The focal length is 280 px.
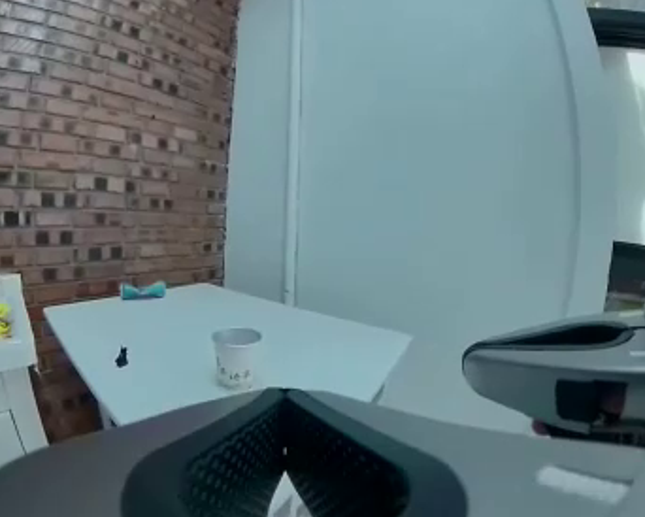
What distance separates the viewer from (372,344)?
0.621 m

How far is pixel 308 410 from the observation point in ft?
0.266

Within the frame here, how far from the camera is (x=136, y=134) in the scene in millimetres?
854

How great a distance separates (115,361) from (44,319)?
1.924 ft

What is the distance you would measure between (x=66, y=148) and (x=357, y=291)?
1.083 m

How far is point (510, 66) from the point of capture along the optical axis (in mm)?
671

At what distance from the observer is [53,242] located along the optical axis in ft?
2.171

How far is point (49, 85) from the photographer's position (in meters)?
0.557

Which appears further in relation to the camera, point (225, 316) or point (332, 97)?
point (332, 97)

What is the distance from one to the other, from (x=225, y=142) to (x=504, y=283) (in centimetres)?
123.5

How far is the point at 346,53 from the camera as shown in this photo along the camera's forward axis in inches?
35.85

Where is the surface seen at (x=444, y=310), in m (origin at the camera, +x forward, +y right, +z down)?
(0.838, 0.369, 0.157)

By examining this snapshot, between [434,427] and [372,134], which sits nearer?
[434,427]

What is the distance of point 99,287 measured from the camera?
0.808 m

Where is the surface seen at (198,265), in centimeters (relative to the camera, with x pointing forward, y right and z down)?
(117.8, -54.4, 3.2)

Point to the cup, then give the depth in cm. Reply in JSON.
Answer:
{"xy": [238, 357], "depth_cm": 37.0}

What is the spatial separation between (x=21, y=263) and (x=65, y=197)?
0.252 metres
